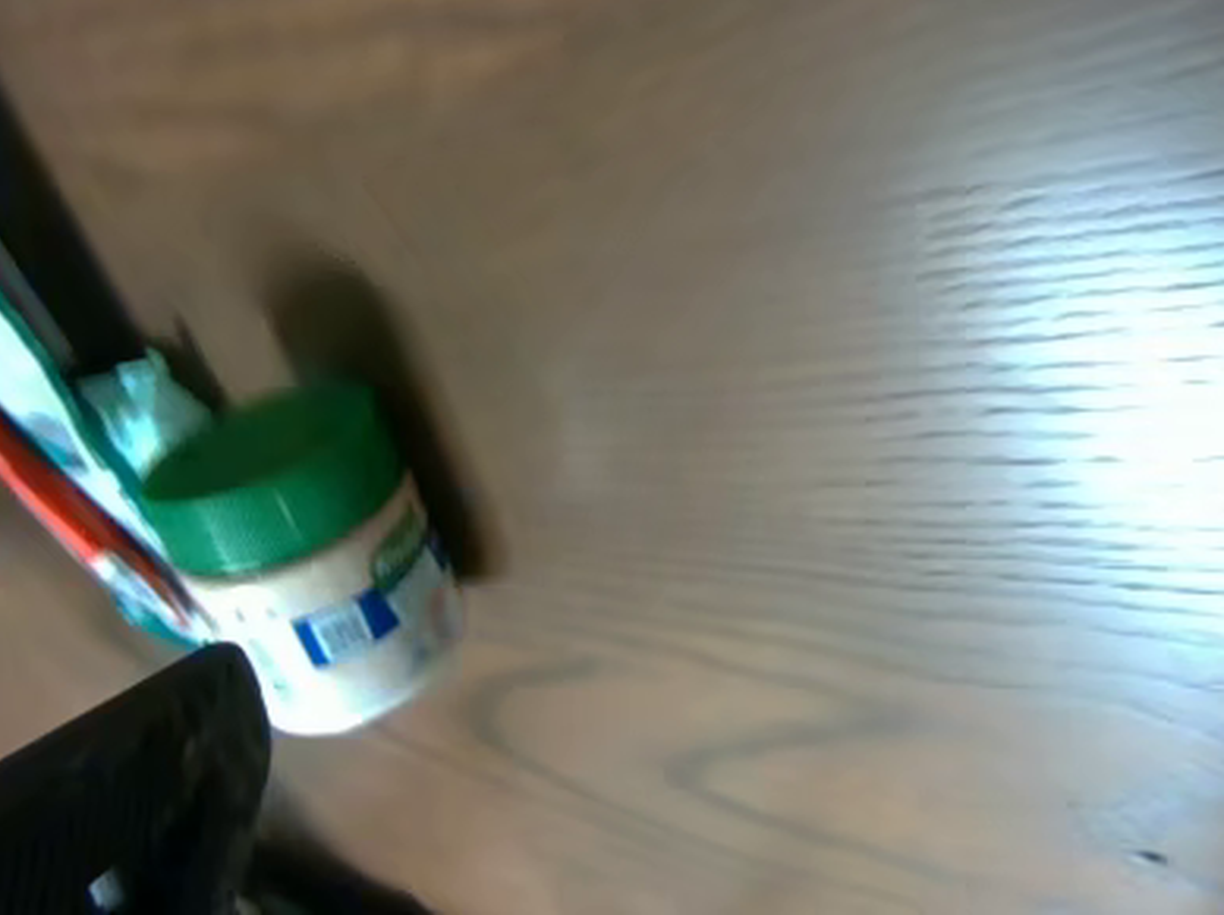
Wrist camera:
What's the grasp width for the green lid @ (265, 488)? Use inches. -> 2.5 in
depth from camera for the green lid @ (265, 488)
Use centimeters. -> 25.9 cm
